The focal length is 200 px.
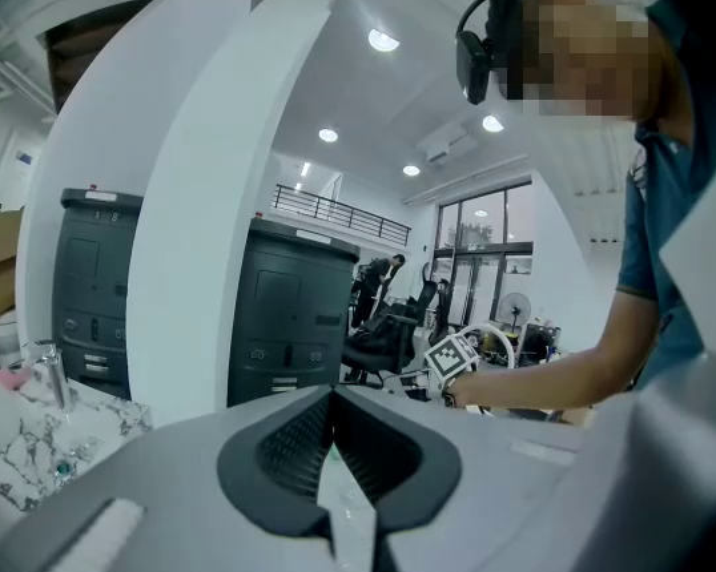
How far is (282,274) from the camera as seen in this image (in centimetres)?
68.2

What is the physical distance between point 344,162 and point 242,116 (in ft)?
21.782

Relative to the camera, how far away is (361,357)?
46.23 inches

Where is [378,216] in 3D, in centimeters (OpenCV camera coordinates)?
(73.3, -240.8, 672.3)

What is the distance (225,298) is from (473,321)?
5.927 meters

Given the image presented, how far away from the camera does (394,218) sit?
7.036 metres

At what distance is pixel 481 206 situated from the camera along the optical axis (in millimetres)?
5259

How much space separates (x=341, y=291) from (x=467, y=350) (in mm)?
560

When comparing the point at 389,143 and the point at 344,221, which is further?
the point at 344,221

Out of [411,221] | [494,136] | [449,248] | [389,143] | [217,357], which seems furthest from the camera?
[411,221]

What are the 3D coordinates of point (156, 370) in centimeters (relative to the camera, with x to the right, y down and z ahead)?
(-42.7, 18.3, 28.3)

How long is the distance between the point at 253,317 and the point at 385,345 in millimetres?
860

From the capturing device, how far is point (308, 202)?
6.013 m

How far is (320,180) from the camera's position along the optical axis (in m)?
6.148

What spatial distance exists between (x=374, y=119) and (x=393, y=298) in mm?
5088

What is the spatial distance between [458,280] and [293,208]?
5.478 meters

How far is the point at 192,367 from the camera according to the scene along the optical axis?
12.65 inches

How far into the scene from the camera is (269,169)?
1582 millimetres

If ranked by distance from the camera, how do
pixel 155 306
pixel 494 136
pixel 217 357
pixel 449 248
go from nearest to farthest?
pixel 155 306 → pixel 217 357 → pixel 494 136 → pixel 449 248

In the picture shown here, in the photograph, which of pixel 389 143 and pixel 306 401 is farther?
pixel 389 143

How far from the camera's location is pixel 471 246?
5396 millimetres

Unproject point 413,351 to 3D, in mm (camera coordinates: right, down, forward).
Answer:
(390, 456, 1345)
